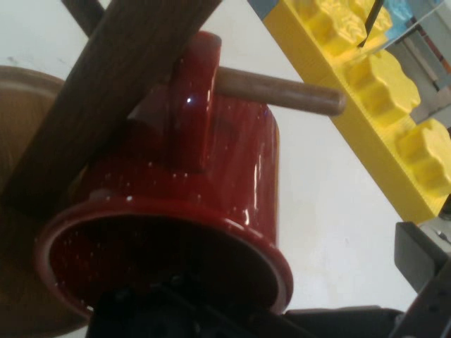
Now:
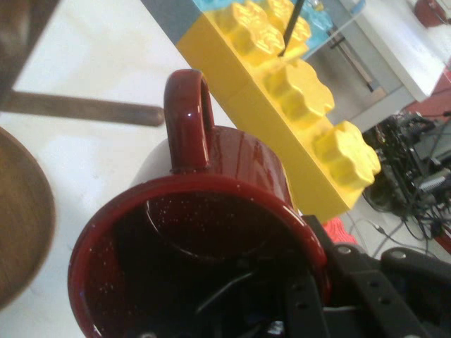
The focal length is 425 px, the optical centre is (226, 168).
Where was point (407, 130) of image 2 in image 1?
out of view
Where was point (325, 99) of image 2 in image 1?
[411, 94]
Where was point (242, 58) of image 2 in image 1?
[321, 47]
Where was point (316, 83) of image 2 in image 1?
[401, 76]
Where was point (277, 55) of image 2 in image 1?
[357, 46]
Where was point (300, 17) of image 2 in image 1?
[382, 6]
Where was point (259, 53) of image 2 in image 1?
[341, 42]
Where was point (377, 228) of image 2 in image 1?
[439, 234]
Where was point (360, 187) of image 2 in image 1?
[446, 193]
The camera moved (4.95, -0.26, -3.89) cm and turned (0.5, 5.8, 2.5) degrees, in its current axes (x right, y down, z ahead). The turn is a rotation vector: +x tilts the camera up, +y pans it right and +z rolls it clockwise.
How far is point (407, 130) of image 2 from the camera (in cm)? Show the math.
Same point in image 1: out of view, so can't triangulate
Estimated depth ≈ 203.6 cm
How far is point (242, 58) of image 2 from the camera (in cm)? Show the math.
Same point in image 1: (321, 47)
Lens distortion: small
With the camera's turn undone = (321, 47) rotated by (-0.5, -5.8, -2.5) degrees = (271, 50)
Shift in x = 271 − 242 = 29 px
Pixels from centre = 271 − 226 = 45 px
Depth = (focal length × move right − pixels from centre × move ahead) ÷ shift = (425 × 4.95 − 45 × (-3.89)) ÷ 29 = (2103.75 − (-175.05)) ÷ 29 = 2278.8 ÷ 29 = 78.6 cm
